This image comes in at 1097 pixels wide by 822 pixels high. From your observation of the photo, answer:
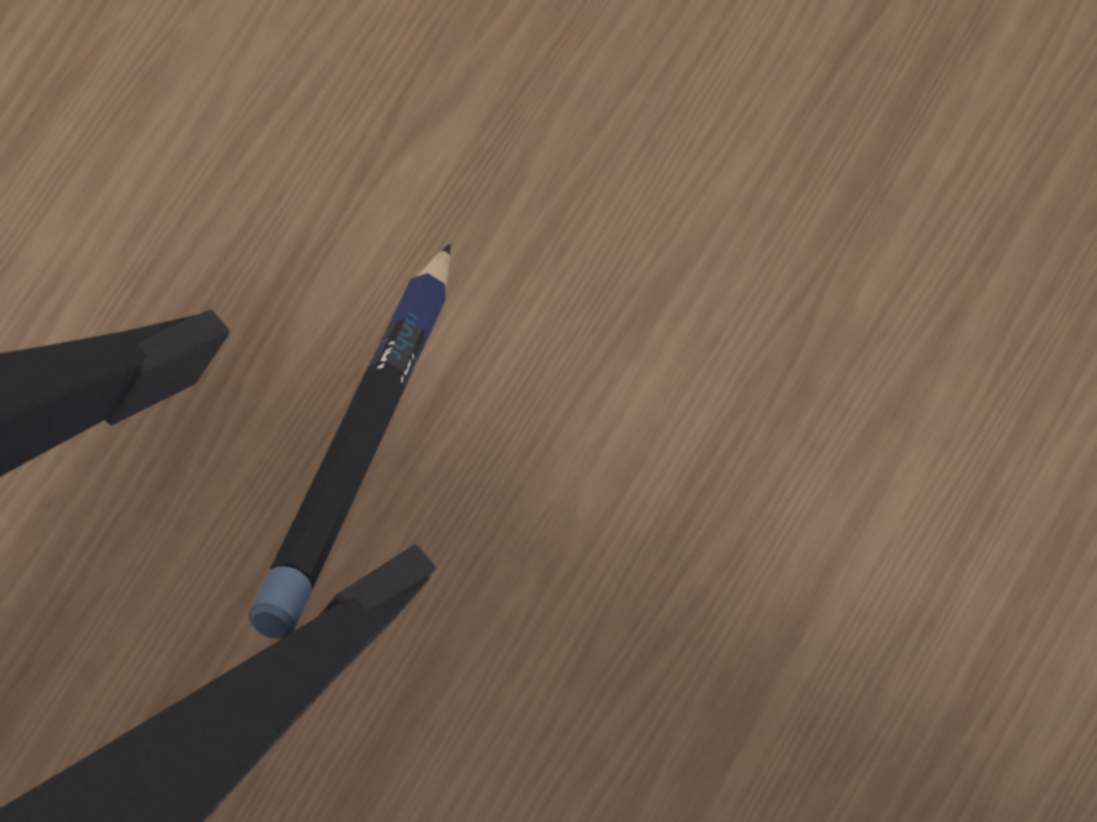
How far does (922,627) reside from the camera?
4.868 feet

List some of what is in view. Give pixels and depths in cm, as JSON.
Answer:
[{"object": "pencil", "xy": [349, 455], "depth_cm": 37.9}]

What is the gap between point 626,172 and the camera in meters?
1.58

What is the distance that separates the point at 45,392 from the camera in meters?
0.34

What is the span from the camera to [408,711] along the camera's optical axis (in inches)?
57.79

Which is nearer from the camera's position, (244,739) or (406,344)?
(244,739)

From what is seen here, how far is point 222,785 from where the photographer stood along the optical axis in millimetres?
314

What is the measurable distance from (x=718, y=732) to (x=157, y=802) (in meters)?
1.18

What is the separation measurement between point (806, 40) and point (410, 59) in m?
0.28

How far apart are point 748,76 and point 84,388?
128.6 cm

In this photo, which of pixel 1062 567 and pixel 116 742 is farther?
pixel 1062 567

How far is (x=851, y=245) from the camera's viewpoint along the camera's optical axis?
1.56 meters

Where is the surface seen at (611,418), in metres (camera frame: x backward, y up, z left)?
(-1.525, -0.005, -0.043)

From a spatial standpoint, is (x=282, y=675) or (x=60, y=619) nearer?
(x=282, y=675)

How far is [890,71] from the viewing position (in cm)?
159.8

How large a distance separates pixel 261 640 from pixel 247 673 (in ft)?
3.82

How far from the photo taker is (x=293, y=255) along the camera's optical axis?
155.9 cm

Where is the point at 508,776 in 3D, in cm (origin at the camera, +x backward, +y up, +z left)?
(-145.6, -23.8, 2.6)
